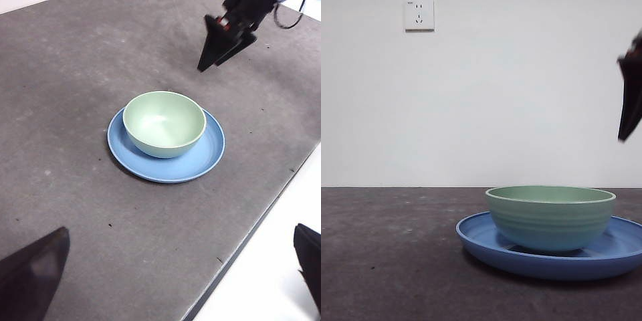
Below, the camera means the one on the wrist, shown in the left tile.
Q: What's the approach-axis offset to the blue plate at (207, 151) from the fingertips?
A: Approximately 39.8 cm.
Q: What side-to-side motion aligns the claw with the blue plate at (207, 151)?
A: Right by 4.2 cm.
